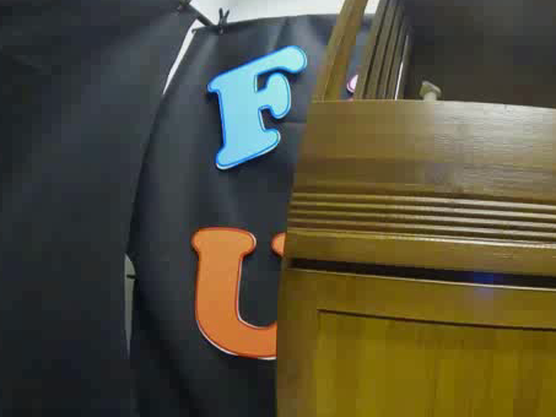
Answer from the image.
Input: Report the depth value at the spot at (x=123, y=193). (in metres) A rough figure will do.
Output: That's 0.79 m.
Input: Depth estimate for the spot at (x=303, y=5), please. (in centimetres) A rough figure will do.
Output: 103 cm or so.
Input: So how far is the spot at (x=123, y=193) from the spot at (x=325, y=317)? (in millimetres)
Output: Roughly 651 mm in a straight line.
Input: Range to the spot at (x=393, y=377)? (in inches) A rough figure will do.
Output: Somewhere near 9 in.
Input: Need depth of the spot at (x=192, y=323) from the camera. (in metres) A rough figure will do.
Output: The camera is 0.79 m from the spot at (x=192, y=323).
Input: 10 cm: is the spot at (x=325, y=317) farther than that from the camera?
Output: Yes
